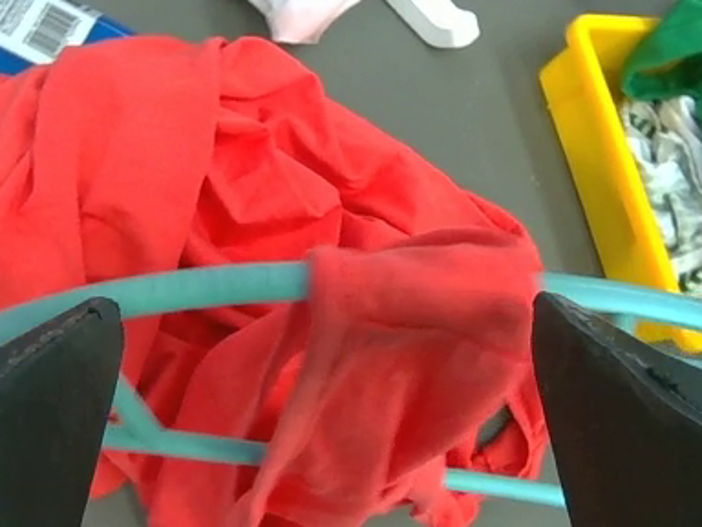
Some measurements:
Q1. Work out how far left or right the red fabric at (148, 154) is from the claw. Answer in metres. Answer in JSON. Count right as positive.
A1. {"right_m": -0.076}

